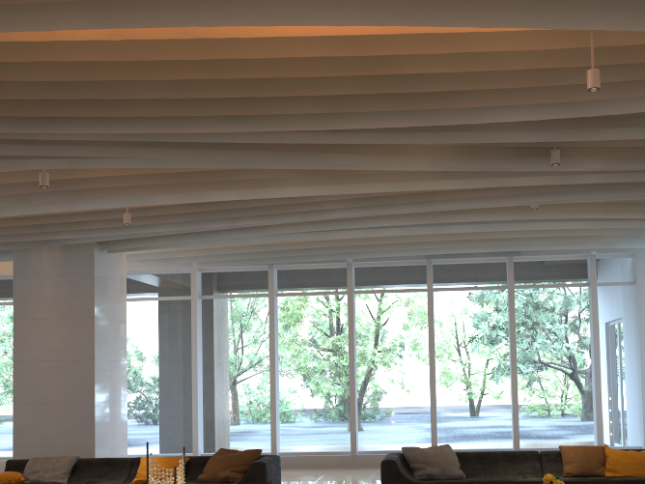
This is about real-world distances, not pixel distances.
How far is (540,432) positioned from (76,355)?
757cm

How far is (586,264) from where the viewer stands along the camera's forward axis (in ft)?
47.3

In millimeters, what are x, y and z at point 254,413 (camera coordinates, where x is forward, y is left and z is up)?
(14887, 1194, -3006)

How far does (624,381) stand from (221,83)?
10.0 m

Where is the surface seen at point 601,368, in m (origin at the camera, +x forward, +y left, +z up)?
(14.11, -4.71, -2.13)

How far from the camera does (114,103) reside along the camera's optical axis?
681cm

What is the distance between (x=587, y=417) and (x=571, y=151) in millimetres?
7312

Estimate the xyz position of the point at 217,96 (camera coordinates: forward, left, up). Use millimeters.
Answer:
(6625, 780, 1085)

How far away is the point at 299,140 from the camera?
7270 millimetres

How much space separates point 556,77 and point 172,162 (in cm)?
357

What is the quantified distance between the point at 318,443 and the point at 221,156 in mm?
8094

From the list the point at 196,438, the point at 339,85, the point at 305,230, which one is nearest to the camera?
the point at 339,85

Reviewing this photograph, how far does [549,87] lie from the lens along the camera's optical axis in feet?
21.4

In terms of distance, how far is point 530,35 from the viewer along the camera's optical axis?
616 centimetres

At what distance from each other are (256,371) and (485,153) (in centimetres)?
803

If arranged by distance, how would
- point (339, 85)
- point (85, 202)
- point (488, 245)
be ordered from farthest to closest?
point (488, 245) → point (85, 202) → point (339, 85)

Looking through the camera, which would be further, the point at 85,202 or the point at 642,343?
the point at 642,343

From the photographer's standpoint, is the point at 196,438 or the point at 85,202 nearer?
the point at 85,202

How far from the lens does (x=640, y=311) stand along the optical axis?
1394 cm

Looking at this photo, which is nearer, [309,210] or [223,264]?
[309,210]

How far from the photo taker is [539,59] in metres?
6.27

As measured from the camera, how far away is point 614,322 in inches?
559

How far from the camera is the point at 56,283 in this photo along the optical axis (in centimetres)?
1295
